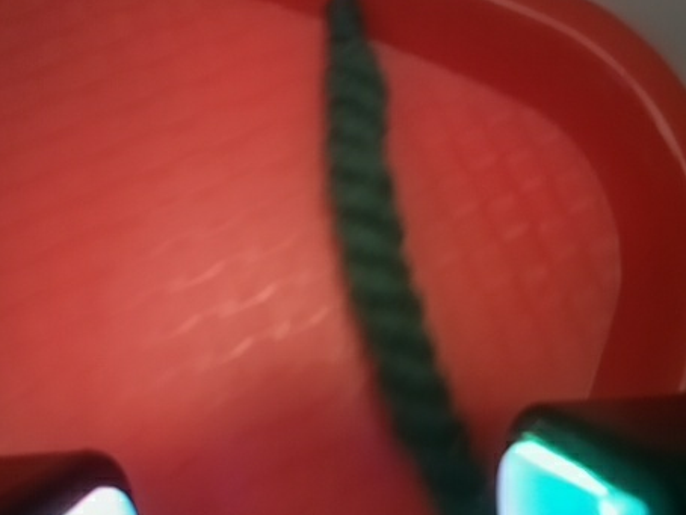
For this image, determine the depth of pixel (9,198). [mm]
117mm.

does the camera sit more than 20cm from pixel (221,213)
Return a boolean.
False

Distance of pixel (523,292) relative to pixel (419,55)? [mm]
68mm.

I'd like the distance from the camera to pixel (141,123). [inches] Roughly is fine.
5in.

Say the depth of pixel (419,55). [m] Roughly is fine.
0.14m.

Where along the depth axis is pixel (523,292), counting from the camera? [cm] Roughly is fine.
13cm.

